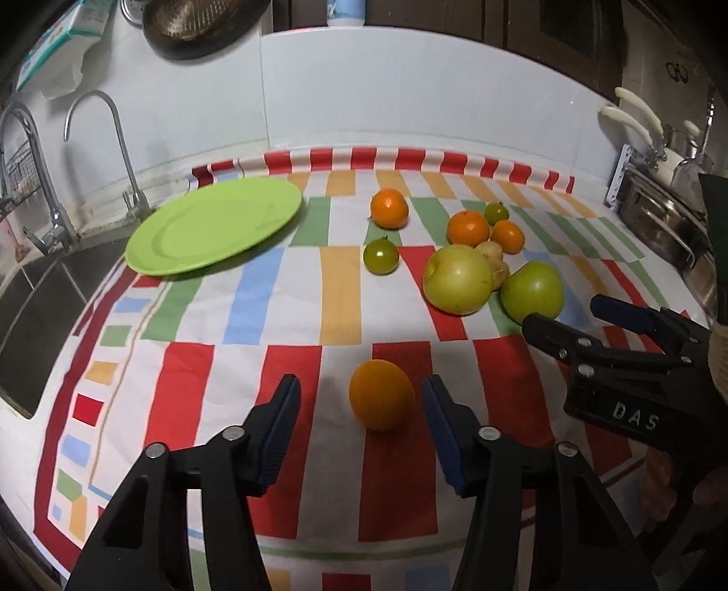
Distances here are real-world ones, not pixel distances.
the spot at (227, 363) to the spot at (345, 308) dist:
90 mm
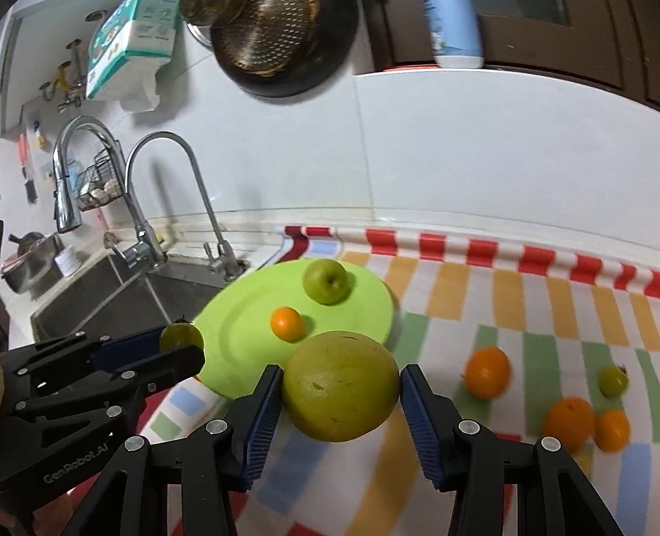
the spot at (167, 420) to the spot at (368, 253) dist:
334 mm
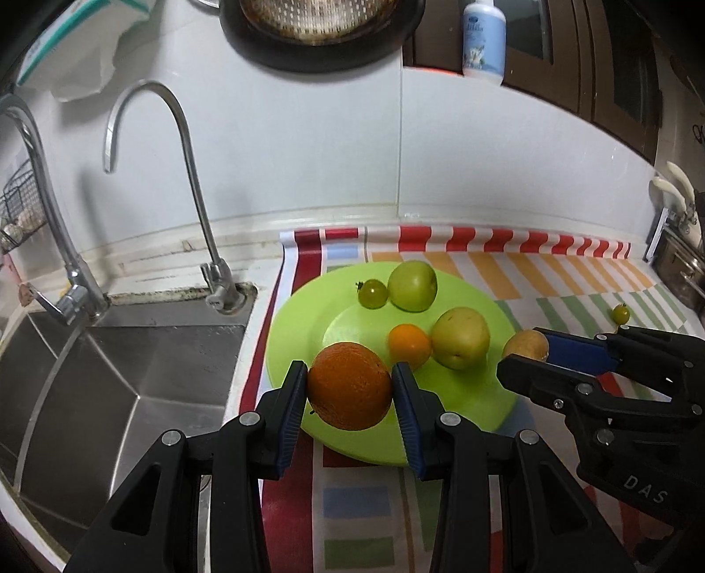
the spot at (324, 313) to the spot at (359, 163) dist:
191 mm
